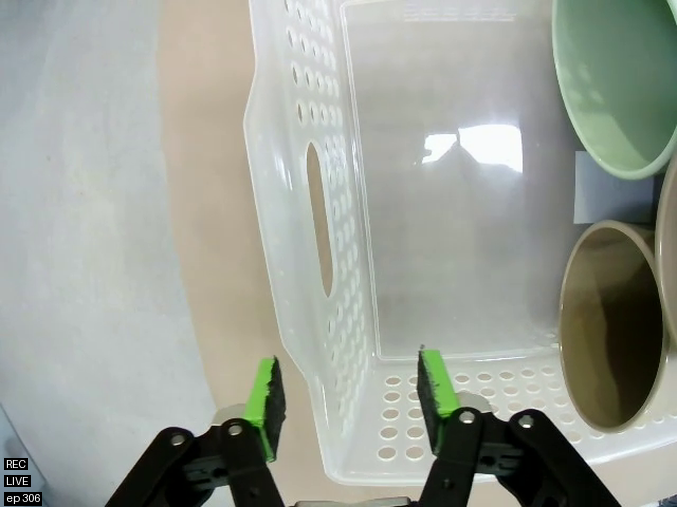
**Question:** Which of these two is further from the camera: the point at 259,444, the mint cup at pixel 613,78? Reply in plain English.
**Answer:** The mint cup at pixel 613,78 is farther.

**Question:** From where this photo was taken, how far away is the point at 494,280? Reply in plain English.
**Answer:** 17.9 centimetres.

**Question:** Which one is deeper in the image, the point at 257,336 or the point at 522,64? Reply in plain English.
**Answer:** The point at 257,336 is further.

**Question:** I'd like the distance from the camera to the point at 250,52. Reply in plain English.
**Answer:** Approximately 16.2 centimetres.

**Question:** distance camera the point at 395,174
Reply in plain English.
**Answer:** Around 17.1 centimetres.

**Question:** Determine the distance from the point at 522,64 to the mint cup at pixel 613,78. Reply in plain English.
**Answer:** ~4.2 centimetres

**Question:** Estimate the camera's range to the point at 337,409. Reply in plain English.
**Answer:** About 15.0 centimetres from the camera.

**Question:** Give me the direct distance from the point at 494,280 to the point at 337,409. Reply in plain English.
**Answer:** Looks like 9.7 centimetres.

